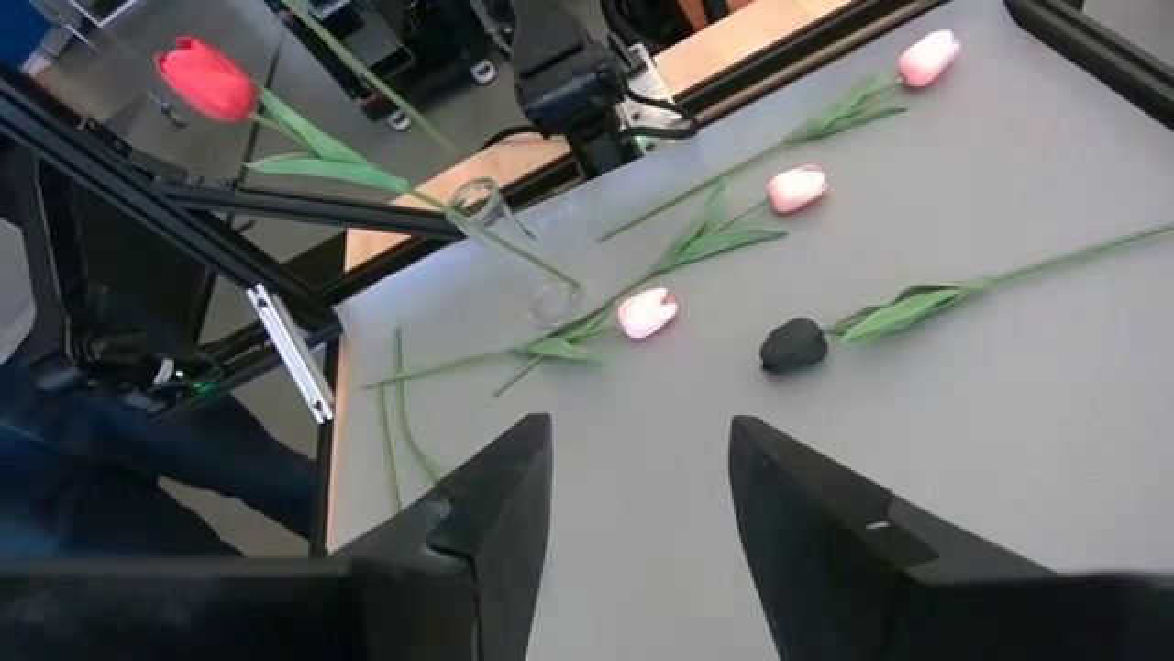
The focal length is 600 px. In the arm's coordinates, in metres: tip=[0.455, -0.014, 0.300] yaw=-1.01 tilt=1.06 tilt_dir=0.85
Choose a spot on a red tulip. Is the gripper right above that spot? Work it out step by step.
Red tulip: pixel (202, 74)
Where the gripper would land: (856, 654)
Gap right in the picture ≈ -0.232 m
Gap up in the picture ≈ 0.252 m
Picture right, in the arm's axes = (cos(yaw), sin(yaw)) = (cos(-1.01), sin(-1.01)) = (0.532, -0.847)
Picture up, in the arm's axes = (-sin(yaw), cos(yaw)) = (0.847, 0.532)
Move = gap right × picture right + gap up × picture up = -0.232 × (0.532, -0.847) + 0.252 × (0.847, 0.532) = (0.090, 0.331) m
Target = tip + move = (0.455, -0.014) + (0.090, 0.331) = (0.545, 0.317) m
Distance to move = √(0.090² + 0.331²) = 0.343 m
Lined up (within 0.02 m)? 0.343 ≥ 0.02, so no
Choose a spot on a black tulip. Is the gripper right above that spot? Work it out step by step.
Black tulip: pixel (793, 349)
Where the gripper would land: (856, 654)
Gap right in the picture ≈ 0.007 m, after correcting for the viewing angle (in raw pixels, the point is left of the landing spot)
Gap up in the picture ≈ 0.182 m
Picture right, in the arm's axes = (cos(yaw), sin(yaw)) = (cos(-1.01), sin(-1.01)) = (0.532, -0.847)
Picture up, in the arm's axes = (-sin(yaw), cos(yaw)) = (0.847, 0.532)
Move = gap right × picture right + gap up × picture up = 0.007 × (0.532, -0.847) + 0.182 × (0.847, 0.532) = (0.158, 0.091) m
Target = tip + move = (0.455, -0.014) + (0.158, 0.091) = (0.613, 0.077) m
Distance to move = √(0.158² + 0.091²) = 0.182 m
Lined up (within 0.02 m)? 0.182 ≥ 0.02, so no
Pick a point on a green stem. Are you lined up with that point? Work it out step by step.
Green stem: pixel (1134, 237)
Where the gripper would land: (856, 654)
Gap right in the picture ≈ 0.220 m
Gap up in the picture ≈ 0.216 m
Picture right, in the arm's axes = (cos(yaw), sin(yaw)) = (cos(-1.01), sin(-1.01)) = (0.532, -0.847)
Picture up, in the arm's axes = (-sin(yaw), cos(yaw)) = (0.847, 0.532)
Move = gap right × picture right + gap up × picture up = 0.220 × (0.532, -0.847) + 0.216 × (0.847, 0.532) = (0.300, -0.071) m
Target = tip + move = (0.455, -0.014) + (0.300, -0.071) = (0.755, -0.085) m
Distance to move = √(0.300² + (-0.071)²) = 0.308 m
Lined up (within 0.02 m)? 0.308 ≥ 0.02, so no
